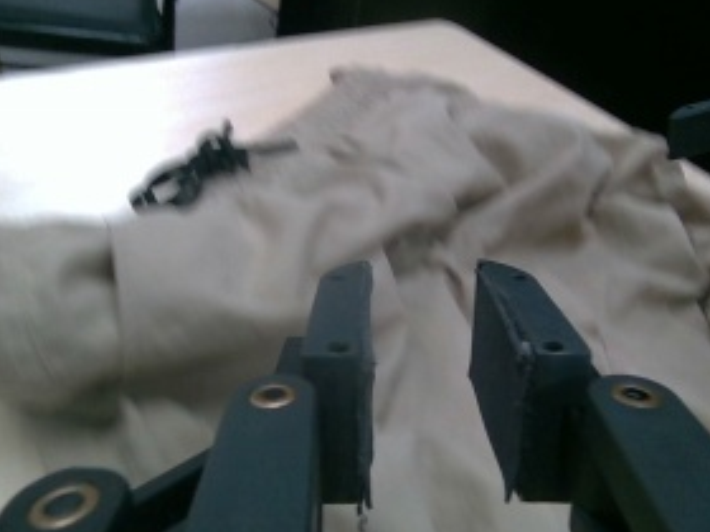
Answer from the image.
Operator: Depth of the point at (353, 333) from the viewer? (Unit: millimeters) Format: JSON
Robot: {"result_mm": 78}
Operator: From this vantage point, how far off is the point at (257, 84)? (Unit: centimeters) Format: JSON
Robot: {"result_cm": 45.1}
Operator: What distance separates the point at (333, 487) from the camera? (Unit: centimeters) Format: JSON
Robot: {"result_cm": 7.5}
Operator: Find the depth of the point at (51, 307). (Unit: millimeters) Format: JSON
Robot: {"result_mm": 185}
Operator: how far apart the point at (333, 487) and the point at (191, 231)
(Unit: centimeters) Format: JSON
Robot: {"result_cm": 16.9}
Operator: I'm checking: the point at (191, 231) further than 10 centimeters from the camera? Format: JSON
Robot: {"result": true}
